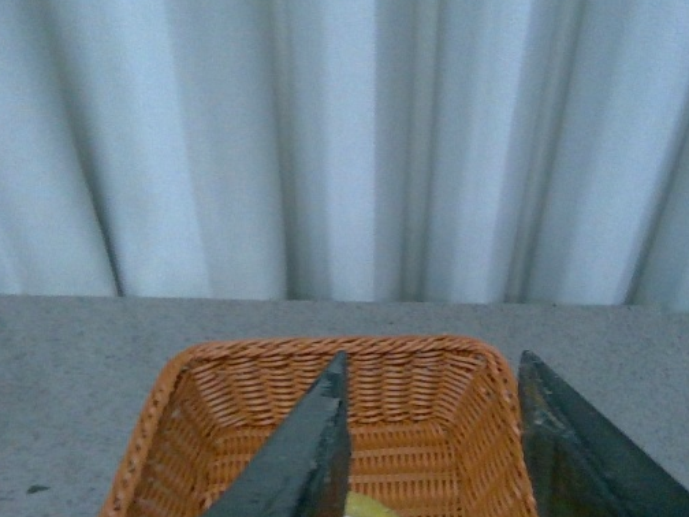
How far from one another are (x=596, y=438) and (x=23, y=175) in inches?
20.60

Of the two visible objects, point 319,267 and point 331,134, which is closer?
point 331,134

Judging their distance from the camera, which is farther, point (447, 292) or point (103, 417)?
point (447, 292)

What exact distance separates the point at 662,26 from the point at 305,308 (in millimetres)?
397

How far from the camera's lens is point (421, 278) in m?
0.580

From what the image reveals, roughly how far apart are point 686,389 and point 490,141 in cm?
27.0

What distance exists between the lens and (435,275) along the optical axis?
57.4 centimetres

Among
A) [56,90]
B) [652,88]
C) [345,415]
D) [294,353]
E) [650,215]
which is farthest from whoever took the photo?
[650,215]

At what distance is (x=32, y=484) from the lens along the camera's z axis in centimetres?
39.3

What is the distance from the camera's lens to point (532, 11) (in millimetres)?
406

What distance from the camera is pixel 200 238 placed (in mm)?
524

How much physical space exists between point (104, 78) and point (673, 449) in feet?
1.750

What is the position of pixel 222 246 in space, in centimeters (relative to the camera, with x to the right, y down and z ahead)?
(-11.6, -1.1, 52.8)

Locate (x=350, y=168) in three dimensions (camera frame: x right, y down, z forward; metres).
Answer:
(0.006, -0.080, 0.482)

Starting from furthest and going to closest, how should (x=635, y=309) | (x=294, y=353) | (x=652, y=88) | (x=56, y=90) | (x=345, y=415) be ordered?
(x=635, y=309) > (x=56, y=90) > (x=652, y=88) > (x=294, y=353) > (x=345, y=415)

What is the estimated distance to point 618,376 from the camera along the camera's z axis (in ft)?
1.503

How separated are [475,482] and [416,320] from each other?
20.1 cm

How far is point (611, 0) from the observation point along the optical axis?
419 millimetres

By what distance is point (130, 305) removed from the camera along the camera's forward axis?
0.560m

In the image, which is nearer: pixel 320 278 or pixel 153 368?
pixel 153 368

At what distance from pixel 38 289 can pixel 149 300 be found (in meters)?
0.115

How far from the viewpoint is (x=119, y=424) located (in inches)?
17.08

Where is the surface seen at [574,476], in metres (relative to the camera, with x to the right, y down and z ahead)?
(0.032, 0.030, 0.074)
